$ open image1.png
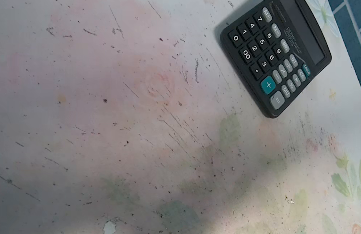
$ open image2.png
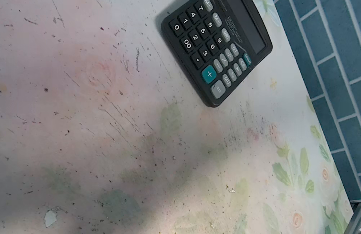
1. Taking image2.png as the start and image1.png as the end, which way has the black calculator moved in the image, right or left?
Right
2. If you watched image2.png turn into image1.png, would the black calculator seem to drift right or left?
Right
